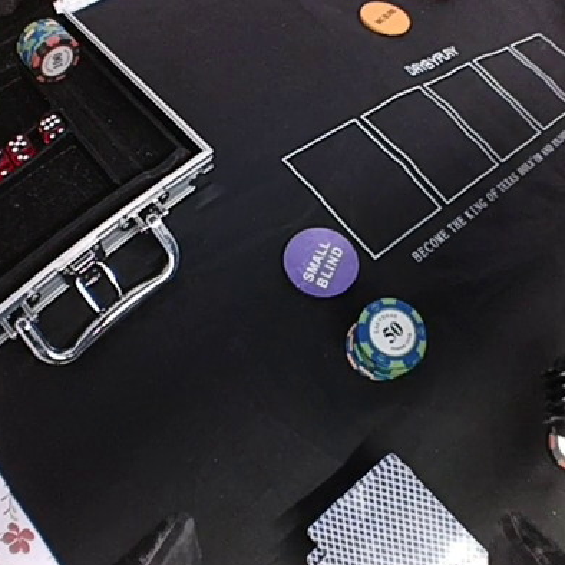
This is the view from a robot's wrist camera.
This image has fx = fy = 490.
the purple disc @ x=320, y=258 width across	1.8 inches.
